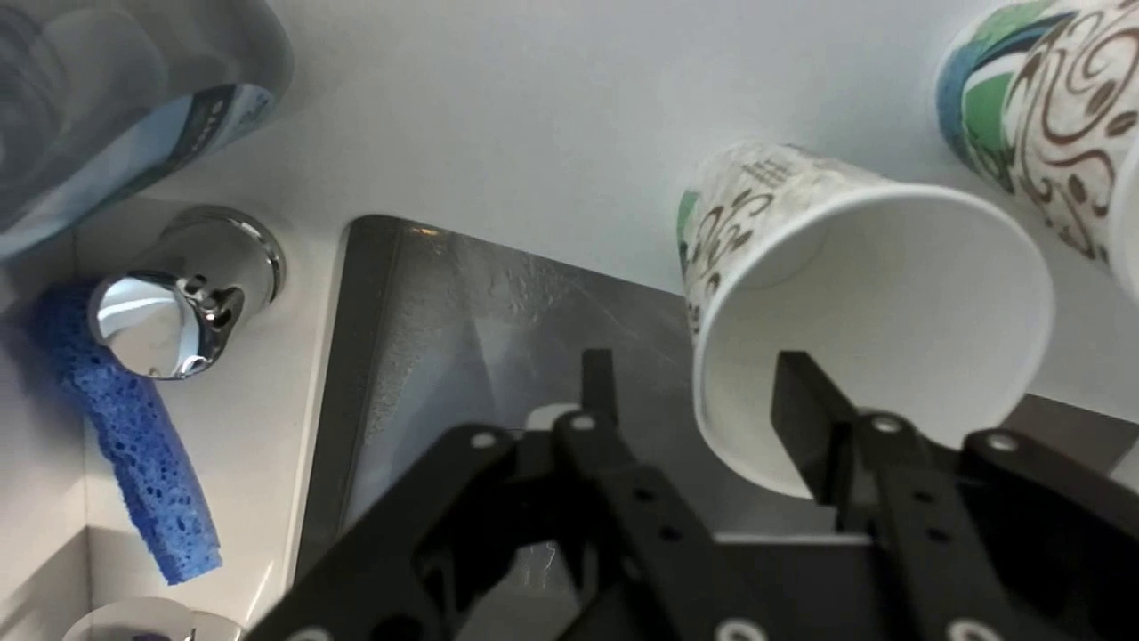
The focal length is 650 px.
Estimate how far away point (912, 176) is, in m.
0.255
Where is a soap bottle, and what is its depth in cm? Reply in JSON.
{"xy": [144, 78], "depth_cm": 14.2}
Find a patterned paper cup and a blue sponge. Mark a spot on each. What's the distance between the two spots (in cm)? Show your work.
Patterned paper cup: at (1038, 78), depth: about 17.9 cm
Blue sponge: at (117, 394), depth: about 22.4 cm
Offset across the image: about 29.8 cm
Depth offset = 22.4 - 17.9 = 4.5 cm
Total distance = sqrt(offset across the image^2 + depth offset^2) = sqrt(29.8^2 + 4.5^2) = 30.1 cm
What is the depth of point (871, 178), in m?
0.156
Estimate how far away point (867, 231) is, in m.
0.233
